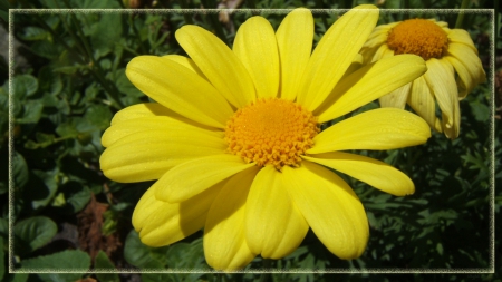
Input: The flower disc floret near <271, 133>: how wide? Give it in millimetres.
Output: 18 millimeters
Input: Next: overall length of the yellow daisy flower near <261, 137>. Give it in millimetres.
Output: 61 millimeters
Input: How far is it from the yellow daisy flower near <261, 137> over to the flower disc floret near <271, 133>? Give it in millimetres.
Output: 2 millimeters
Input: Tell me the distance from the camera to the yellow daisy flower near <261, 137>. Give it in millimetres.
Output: 157 millimeters
